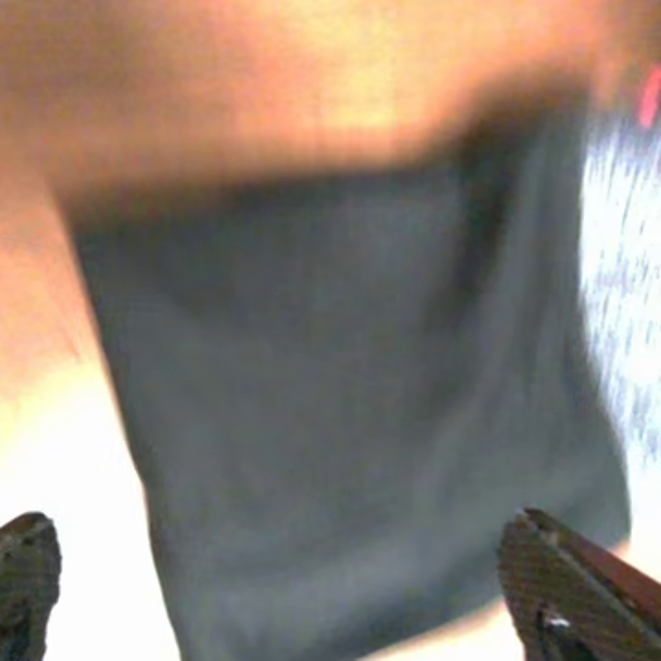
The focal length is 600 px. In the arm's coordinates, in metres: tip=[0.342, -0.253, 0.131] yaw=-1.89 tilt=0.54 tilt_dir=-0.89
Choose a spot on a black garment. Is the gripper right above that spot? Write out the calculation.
Black garment: at (342, 322)
Where the gripper would land: (165, 414)
Offset right in the image ≈ 0.073 m
Offset up in the image ≈ 0.036 m
Image right, in the arm's axes = (cos(yaw), sin(yaw)) = (cos(-1.89), sin(-1.89)) = (-0.314, -0.949)
Image up, in the arm's axes = (-sin(yaw), cos(yaw)) = (0.949, -0.314)
Move = offset right × image right + offset up × image up = 0.073 × (-0.314, -0.949) + 0.036 × (0.949, -0.314) = (0.011, -0.081) m
Goal = tip + move = (0.342, -0.253) + (0.011, -0.081) = (0.353, -0.334) m
Distance to move = √(0.011² + (-0.081)²) = 0.082 m
Lined up (within 0.02 m)? 0.082 ≥ 0.02, so no
